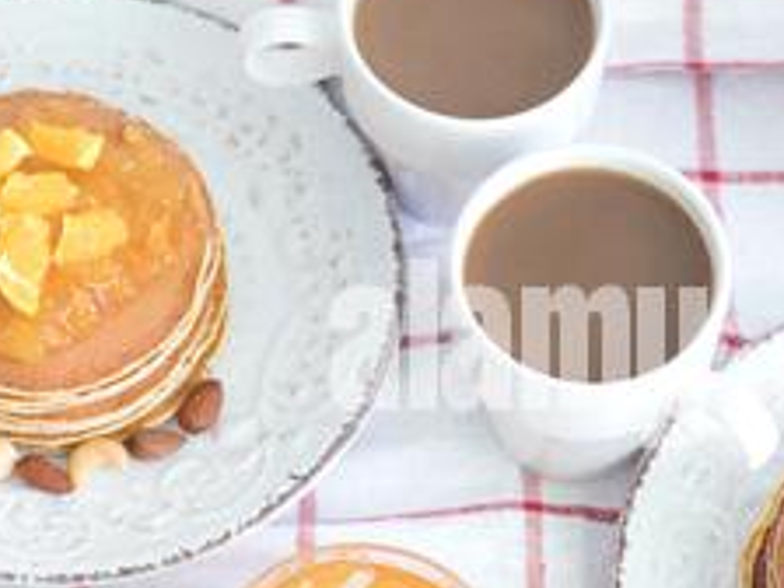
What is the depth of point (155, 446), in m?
1.104
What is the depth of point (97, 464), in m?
1.101
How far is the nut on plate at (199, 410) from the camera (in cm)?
111.1
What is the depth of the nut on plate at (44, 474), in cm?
109.4
